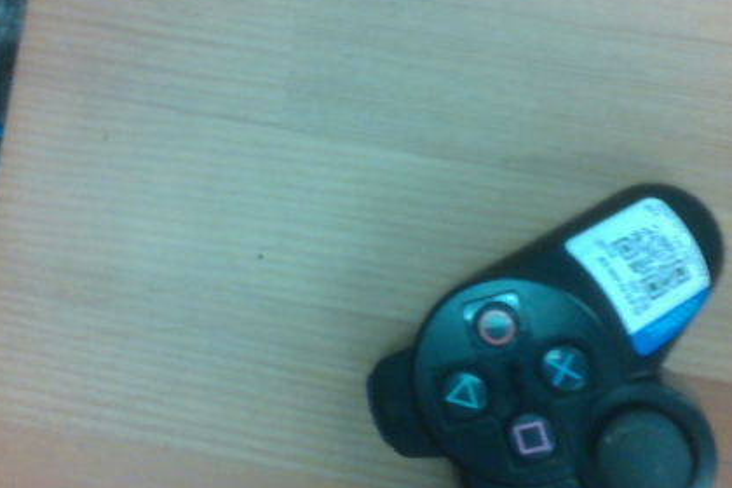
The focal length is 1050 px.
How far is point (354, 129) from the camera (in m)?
0.29
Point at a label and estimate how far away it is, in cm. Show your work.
Pixel: (642, 253)
Endpoints: (611, 216), (685, 324)
Size in the image = sqrt((685 - 611)^2 + (324 - 216)^2) = 131 px
Actual size: about 3.2 cm
Depth = focal length * actual size / size in the image = 1050 * 3.2 / 131 = 25.6 cm
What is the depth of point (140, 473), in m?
0.29
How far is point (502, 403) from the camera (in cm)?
25.0
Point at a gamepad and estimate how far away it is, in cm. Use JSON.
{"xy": [532, 380], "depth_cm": 25.0}
